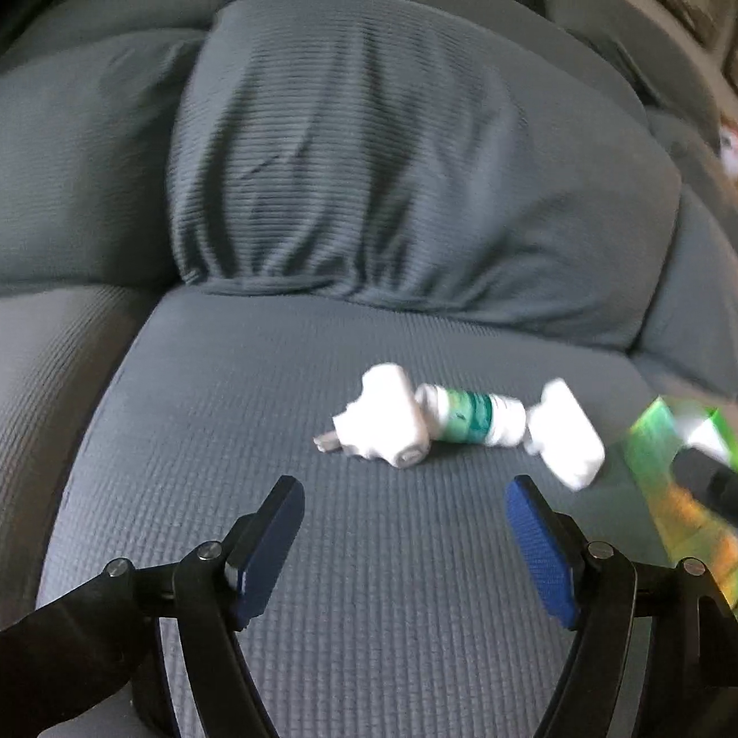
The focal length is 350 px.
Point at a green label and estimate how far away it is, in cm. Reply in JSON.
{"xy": [470, 418], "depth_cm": 23.6}
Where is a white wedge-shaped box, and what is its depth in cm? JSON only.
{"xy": [570, 437], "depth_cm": 23.7}
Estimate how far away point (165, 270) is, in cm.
29.6
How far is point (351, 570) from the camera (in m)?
0.174
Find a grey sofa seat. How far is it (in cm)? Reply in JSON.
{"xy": [354, 545], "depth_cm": 18.6}
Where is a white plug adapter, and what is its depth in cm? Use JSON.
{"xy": [391, 418], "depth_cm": 20.6}
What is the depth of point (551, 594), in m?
0.072
